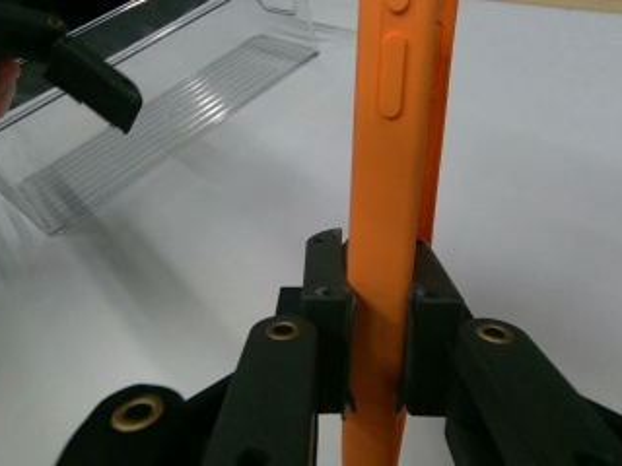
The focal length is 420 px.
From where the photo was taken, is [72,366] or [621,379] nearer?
[621,379]

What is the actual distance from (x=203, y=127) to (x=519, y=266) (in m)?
0.246

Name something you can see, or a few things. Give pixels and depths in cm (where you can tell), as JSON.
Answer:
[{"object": "clear plastic tray", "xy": [164, 107]}, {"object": "orange phone case", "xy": [403, 117], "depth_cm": 6.6}]

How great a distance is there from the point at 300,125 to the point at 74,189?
0.559 ft

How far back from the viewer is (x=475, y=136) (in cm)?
24.0

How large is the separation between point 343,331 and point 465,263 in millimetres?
129

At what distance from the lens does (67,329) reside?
225mm

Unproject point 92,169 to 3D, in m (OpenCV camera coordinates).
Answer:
(-0.165, -0.048, 0.323)

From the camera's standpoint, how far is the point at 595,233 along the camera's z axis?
0.586 ft

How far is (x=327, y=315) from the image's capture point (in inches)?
2.91

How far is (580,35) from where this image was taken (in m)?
0.278

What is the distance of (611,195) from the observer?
0.621ft

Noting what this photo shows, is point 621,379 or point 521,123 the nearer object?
point 621,379

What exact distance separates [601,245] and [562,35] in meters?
0.186

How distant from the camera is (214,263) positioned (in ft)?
0.747

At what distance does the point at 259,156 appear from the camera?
28.1cm

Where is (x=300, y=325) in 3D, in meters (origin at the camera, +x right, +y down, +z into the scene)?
(-0.002, 0.015, 0.071)

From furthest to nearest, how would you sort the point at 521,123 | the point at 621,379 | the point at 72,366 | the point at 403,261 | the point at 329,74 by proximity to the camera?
the point at 329,74 > the point at 521,123 > the point at 72,366 > the point at 621,379 > the point at 403,261
